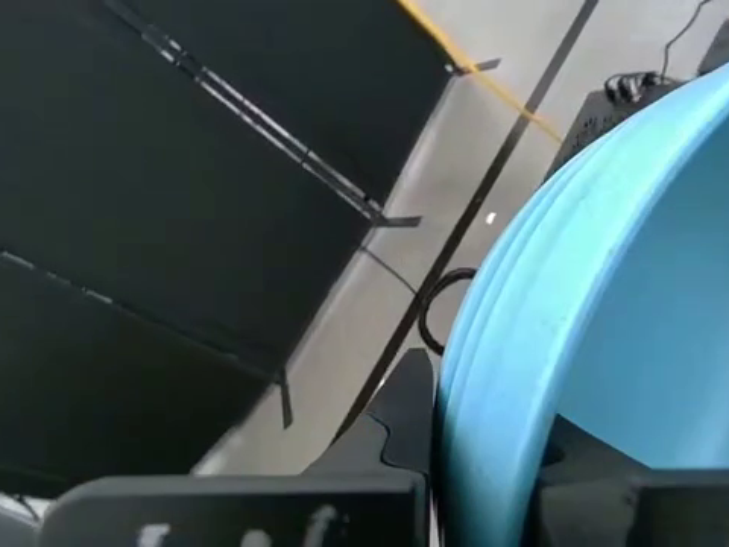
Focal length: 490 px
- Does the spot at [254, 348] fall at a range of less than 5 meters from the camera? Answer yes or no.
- yes
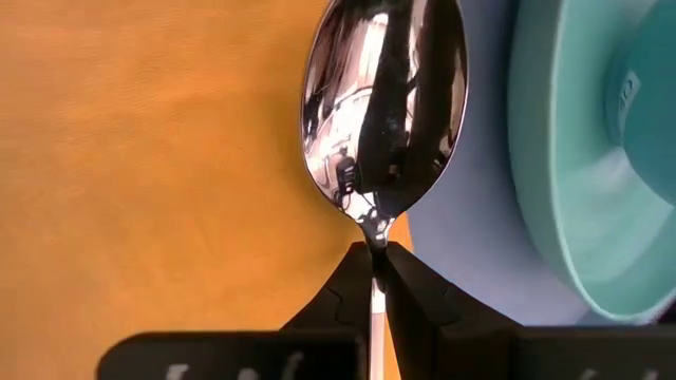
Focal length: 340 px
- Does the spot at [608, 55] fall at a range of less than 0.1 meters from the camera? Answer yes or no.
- no
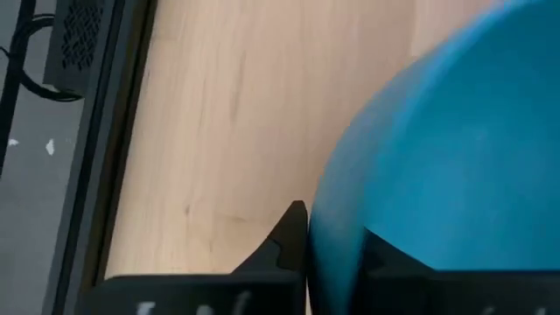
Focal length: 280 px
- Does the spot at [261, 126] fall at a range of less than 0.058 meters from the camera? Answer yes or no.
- no
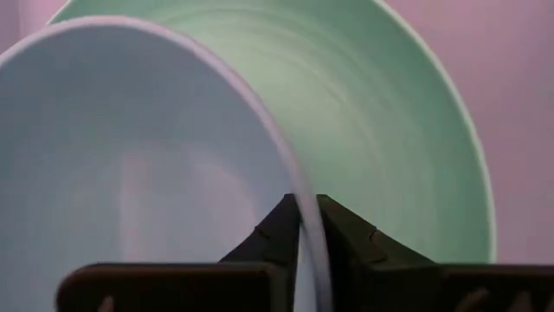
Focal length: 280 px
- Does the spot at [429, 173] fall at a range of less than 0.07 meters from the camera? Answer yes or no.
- no
